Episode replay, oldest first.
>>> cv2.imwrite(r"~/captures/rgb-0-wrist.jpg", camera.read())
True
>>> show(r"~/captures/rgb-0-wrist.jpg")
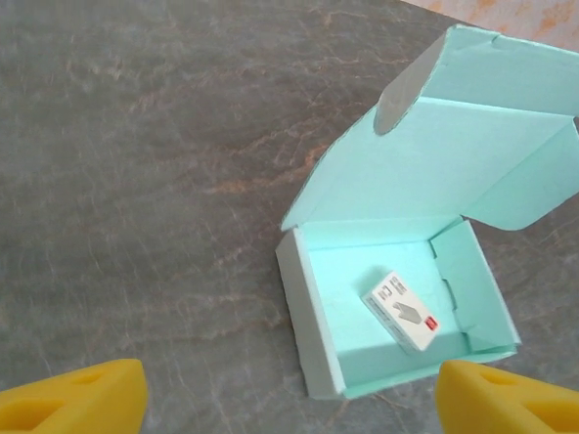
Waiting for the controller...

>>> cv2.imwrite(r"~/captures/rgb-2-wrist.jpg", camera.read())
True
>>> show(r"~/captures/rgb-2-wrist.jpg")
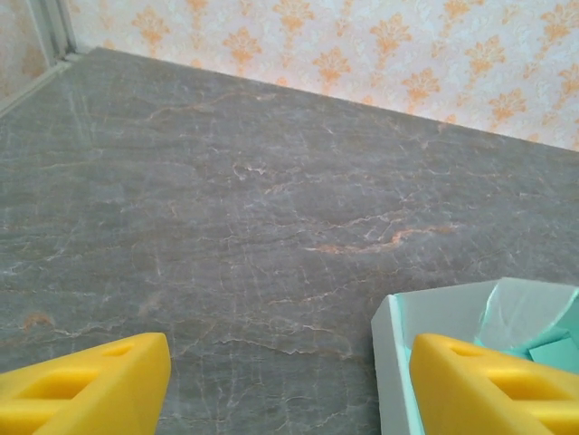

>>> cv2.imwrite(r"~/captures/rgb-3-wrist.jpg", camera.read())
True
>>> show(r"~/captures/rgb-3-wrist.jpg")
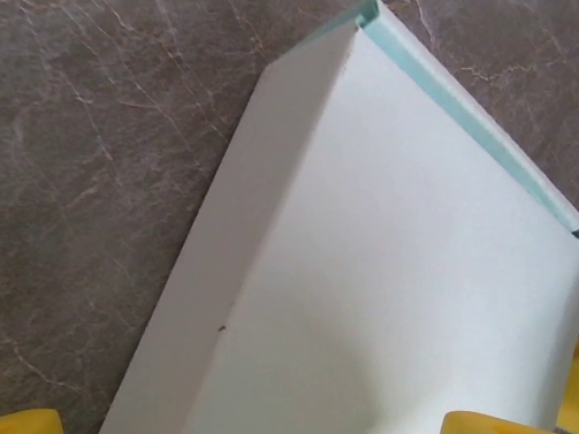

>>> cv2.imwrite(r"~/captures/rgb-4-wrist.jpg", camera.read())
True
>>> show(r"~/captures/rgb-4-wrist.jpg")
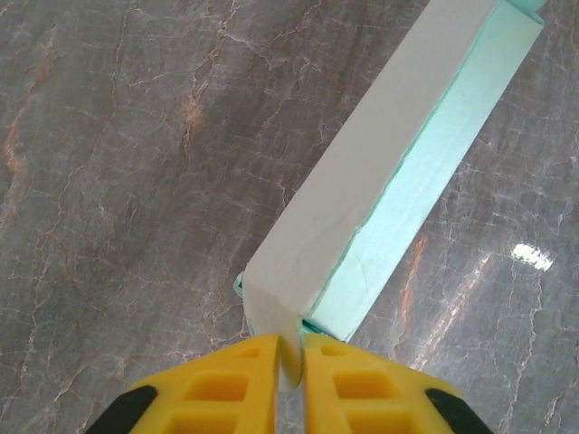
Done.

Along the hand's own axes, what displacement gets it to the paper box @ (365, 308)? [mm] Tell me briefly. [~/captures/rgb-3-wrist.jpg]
Go 25 mm right, 21 mm up and 14 mm forward.
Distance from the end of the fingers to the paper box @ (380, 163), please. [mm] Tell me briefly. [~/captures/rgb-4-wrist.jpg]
Looks like 63 mm.
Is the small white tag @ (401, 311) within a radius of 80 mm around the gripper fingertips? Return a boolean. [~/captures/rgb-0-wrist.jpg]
False
